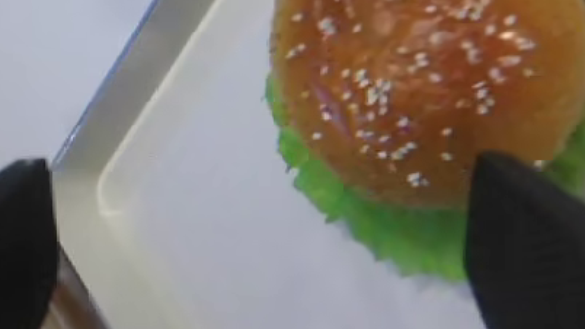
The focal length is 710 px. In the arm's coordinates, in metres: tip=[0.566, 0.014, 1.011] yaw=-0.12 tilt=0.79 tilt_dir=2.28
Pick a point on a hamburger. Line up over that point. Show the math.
Hamburger: at (435, 64)
Where the gripper would land: (442, 206)
Gap right in the image ≈ 0.006 m
Gap up in the image ≈ 0.036 m
Image right, in the arm's axes = (cos(yaw), sin(yaw)) = (cos(-0.12), sin(-0.12)) = (0.993, -0.120)
Image up, in the arm's axes = (-sin(yaw), cos(yaw)) = (0.120, 0.993)
Move = gap right × image right + gap up × image up = 0.006 × (0.993, -0.120) + 0.036 × (0.120, 0.993) = (0.010, 0.035) m
New position = tip + move = (0.566, 0.014) + (0.010, 0.035) = (0.576, 0.049) m
Length of the move = √(0.010² + 0.035²) = 0.036 m
Already lined up (within 0.02 m)? 0.036 ≥ 0.02, so no
